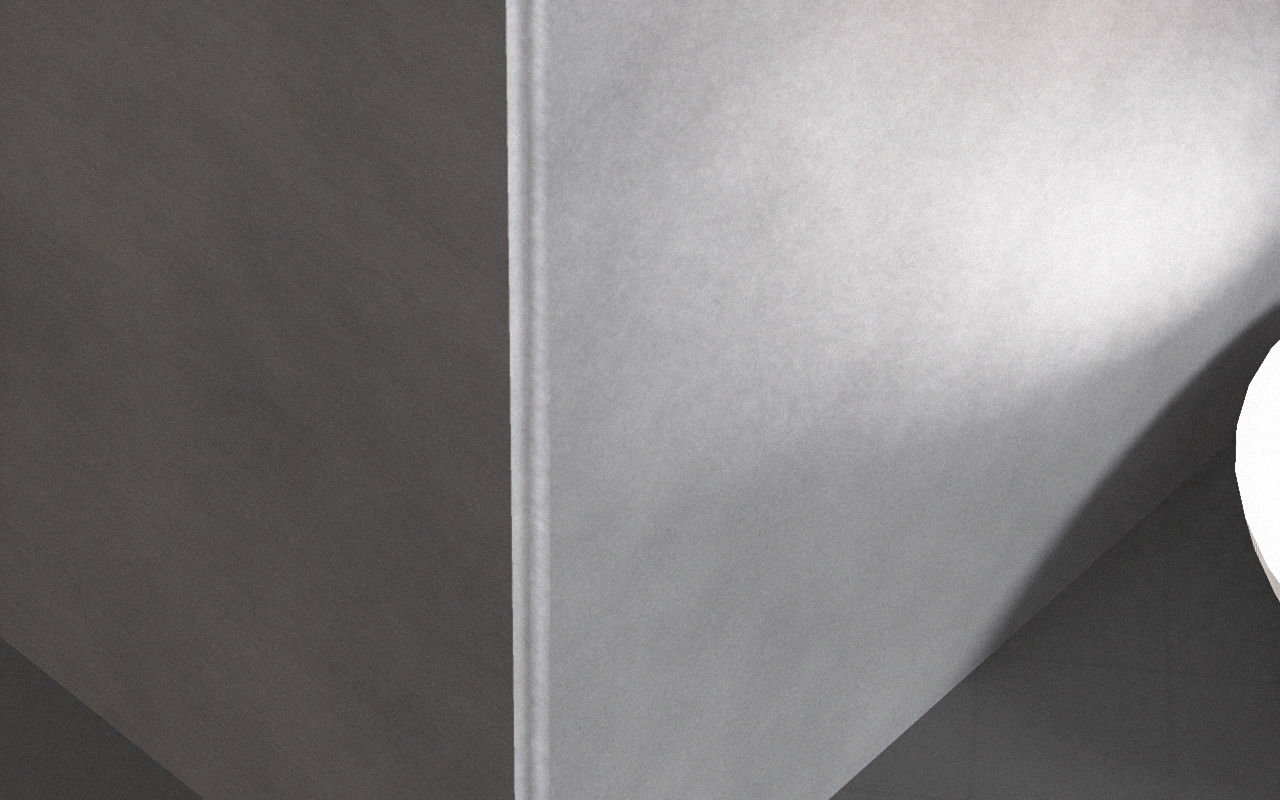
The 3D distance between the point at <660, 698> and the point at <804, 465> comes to 4.3 cm.
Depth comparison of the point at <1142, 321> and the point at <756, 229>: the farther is the point at <1142, 321>.
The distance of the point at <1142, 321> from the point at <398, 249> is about 19.0 cm.
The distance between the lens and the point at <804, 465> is 47.9 cm.
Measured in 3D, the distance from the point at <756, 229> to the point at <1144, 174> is 11.7 cm.
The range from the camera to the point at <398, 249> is 41.0 cm.
